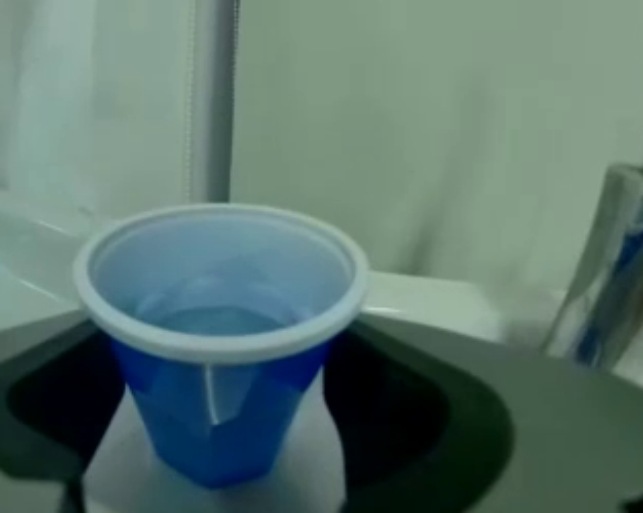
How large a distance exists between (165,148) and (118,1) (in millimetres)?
119

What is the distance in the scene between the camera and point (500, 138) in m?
0.244

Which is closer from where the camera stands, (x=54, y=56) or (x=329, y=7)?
(x=54, y=56)

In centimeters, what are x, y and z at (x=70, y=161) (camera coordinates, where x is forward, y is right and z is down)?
(15.3, -16.4, -5.5)

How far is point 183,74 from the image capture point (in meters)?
0.203

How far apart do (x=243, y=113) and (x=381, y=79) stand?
127mm

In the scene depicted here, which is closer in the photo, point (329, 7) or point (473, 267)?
point (329, 7)

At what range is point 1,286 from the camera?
0.144 meters

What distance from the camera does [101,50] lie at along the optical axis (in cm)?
12.4

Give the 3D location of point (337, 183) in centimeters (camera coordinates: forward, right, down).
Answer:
(27.5, 1.6, -6.3)

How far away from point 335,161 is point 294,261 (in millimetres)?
189

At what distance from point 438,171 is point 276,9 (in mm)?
200

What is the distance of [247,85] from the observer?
245mm

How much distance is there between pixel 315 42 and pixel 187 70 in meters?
0.115

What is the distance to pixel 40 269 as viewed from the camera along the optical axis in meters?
0.154

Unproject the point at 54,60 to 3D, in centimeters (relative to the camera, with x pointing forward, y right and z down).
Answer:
(12.4, -17.5, -12.4)

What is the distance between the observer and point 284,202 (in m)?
0.287

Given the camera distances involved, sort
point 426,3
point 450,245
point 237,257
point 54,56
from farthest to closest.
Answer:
1. point 450,245
2. point 426,3
3. point 54,56
4. point 237,257

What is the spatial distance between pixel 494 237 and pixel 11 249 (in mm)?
384

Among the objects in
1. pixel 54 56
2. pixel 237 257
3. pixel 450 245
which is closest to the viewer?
pixel 237 257

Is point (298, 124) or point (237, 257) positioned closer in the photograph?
point (237, 257)

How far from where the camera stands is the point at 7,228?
147mm

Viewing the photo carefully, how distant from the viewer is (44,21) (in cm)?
11.2
